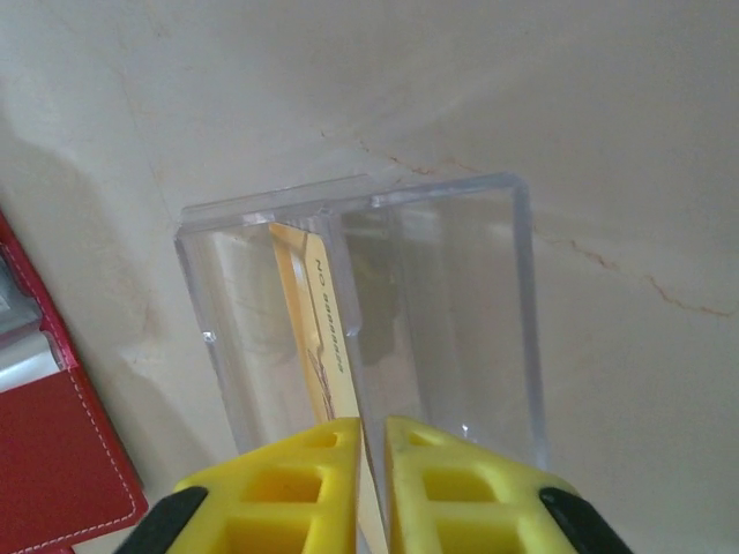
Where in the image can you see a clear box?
[462, 300]

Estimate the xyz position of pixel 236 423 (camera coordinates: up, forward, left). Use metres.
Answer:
(-0.050, 0.154, 0.045)

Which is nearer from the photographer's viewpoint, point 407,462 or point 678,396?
point 407,462

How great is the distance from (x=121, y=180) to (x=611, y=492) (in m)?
0.20

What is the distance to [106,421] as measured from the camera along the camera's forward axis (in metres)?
0.15

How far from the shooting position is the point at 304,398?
151 mm

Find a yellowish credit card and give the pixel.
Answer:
(310,335)

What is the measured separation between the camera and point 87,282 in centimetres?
14.0

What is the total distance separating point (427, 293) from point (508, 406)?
0.05 meters

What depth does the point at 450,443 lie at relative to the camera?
0.08m

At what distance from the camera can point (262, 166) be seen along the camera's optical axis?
0.433 ft

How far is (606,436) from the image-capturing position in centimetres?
15.6

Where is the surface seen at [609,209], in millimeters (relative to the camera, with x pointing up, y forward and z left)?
(20, 136, -73)

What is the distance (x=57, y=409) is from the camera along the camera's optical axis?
144mm

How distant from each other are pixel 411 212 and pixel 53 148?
0.11m

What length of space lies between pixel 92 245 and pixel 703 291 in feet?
0.63

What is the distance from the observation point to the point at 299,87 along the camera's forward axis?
0.415 feet

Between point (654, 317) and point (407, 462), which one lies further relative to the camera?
point (654, 317)
